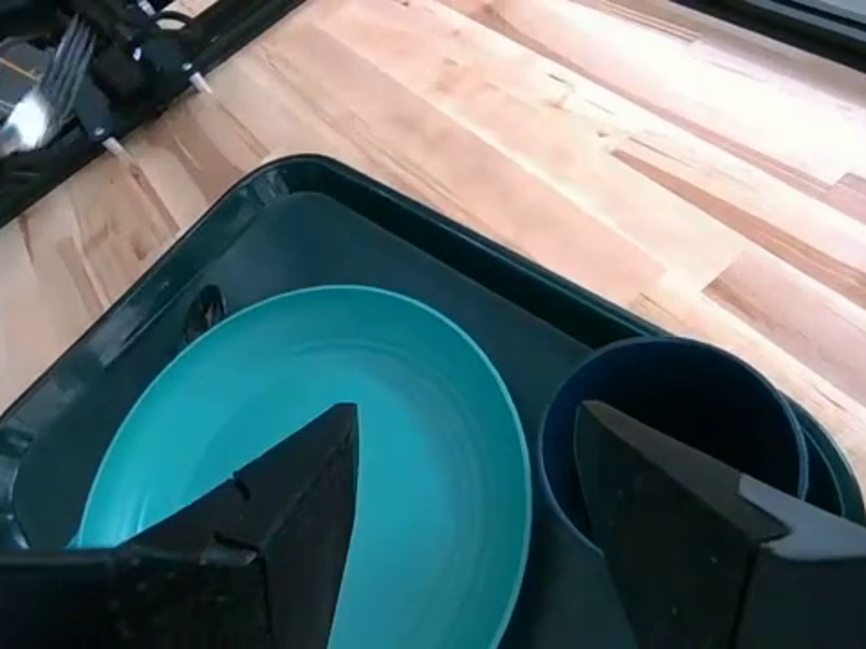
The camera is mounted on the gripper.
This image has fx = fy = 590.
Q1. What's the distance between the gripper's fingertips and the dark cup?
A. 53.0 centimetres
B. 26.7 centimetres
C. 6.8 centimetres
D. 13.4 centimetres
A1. D

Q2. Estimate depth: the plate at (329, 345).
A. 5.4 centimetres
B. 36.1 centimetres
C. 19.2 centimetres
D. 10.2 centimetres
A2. B

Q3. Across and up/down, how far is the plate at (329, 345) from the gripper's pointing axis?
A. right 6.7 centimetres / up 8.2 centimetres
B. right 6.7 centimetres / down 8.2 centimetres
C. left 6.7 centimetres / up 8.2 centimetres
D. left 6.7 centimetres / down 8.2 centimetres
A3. D

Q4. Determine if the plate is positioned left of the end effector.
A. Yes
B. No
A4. A

